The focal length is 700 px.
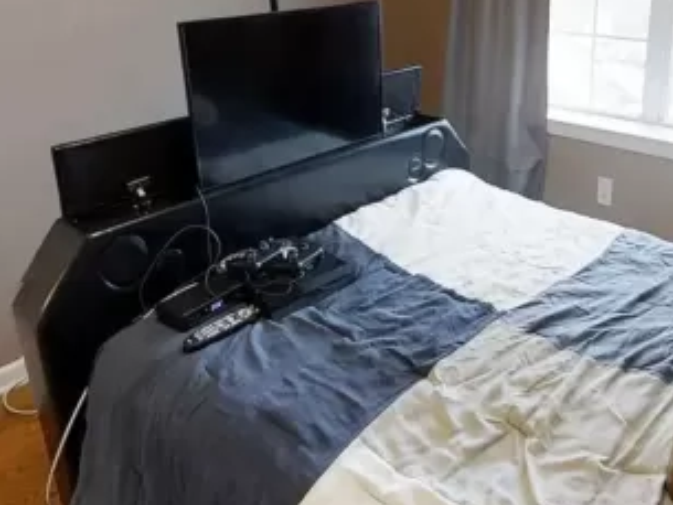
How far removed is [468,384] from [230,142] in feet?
2.91

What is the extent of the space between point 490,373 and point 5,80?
1.81 m

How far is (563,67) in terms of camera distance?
2.74 meters

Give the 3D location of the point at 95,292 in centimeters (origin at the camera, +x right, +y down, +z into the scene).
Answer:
(-50, 8, 161)

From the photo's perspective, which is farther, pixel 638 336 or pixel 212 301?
pixel 212 301

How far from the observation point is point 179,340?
4.90 feet

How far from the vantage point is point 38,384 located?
1660 mm

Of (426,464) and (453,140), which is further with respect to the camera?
(453,140)

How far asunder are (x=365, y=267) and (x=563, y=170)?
1.39m

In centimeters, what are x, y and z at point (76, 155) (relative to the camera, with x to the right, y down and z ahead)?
(-57, -23, 168)

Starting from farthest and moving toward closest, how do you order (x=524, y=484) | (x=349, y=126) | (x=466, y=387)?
1. (x=349, y=126)
2. (x=466, y=387)
3. (x=524, y=484)

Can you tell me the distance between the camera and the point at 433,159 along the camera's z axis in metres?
2.34

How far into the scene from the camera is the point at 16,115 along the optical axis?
2.36m

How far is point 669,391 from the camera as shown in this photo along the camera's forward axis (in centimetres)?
118

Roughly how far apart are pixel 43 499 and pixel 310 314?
1011mm

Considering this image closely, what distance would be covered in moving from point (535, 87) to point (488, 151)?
34cm

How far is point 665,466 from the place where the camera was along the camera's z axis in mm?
1039

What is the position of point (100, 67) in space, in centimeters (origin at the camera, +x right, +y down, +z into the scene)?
(-77, -64, 249)

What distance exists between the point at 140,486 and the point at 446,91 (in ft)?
6.93

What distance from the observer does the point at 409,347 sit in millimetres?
1406

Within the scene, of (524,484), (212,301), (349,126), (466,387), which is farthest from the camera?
(349,126)

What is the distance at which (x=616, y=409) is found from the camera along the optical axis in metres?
1.16
